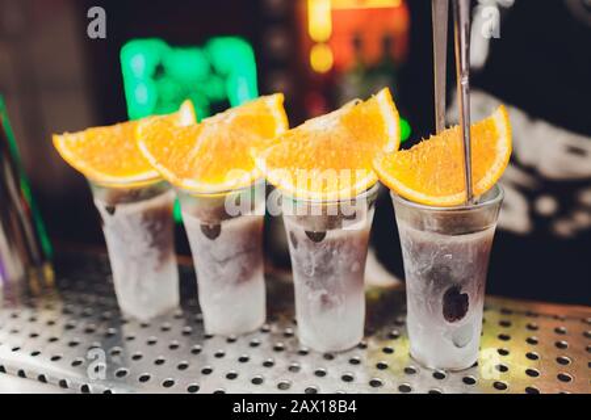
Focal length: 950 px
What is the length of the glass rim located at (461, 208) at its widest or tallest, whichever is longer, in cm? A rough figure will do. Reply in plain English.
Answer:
Taking its longest dimension, the glass rim located at (461, 208) measures about 5 cm.
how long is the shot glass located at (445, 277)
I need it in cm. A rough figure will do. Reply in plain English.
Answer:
Taking its longest dimension, the shot glass located at (445, 277) measures about 7 cm.
